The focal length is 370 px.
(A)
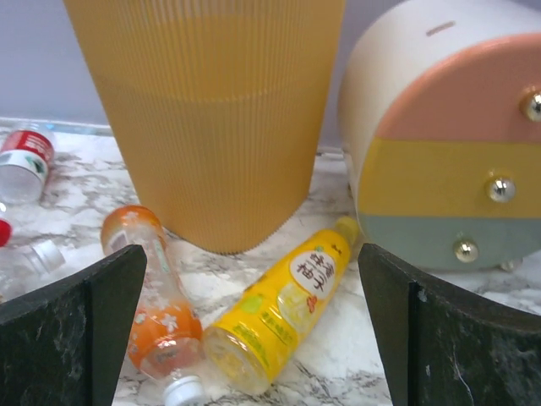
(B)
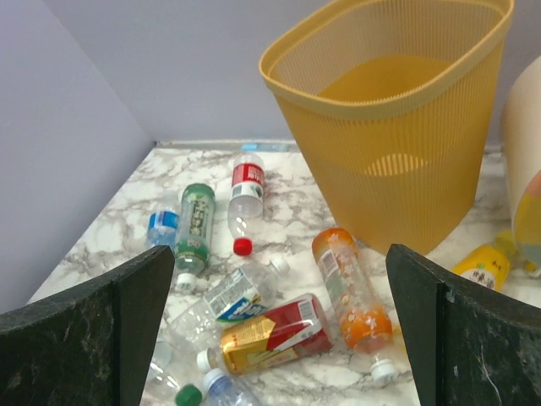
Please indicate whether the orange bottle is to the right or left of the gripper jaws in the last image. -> right
